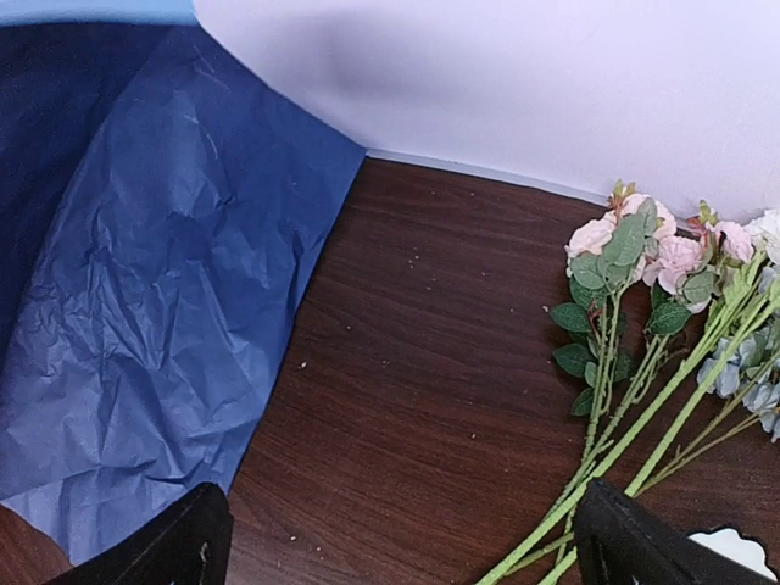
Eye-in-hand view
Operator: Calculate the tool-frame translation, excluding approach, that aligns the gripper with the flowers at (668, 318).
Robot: right: 23.6 centimeters, down: 5.9 centimeters
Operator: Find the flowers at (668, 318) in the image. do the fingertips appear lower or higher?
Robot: lower
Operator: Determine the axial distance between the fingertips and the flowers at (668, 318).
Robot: 21.0 centimeters
